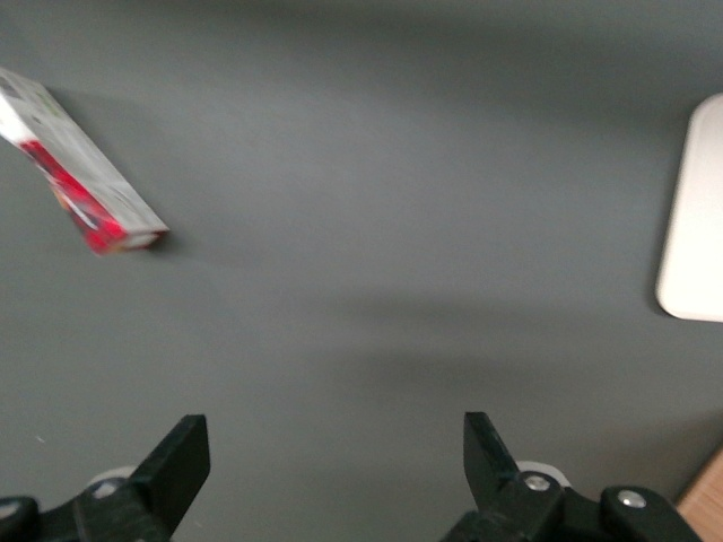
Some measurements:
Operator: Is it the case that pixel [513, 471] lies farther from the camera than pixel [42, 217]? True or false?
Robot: False.
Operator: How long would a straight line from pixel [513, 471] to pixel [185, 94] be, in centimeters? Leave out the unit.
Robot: 53.3
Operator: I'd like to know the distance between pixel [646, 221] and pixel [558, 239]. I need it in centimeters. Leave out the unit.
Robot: 10.9
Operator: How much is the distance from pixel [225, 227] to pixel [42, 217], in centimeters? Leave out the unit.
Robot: 22.4
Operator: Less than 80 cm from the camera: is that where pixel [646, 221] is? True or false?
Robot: True.
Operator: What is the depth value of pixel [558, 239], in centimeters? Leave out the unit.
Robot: 53.5
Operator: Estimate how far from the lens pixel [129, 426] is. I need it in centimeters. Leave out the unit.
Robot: 58.1
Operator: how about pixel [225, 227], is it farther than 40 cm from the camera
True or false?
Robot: True.
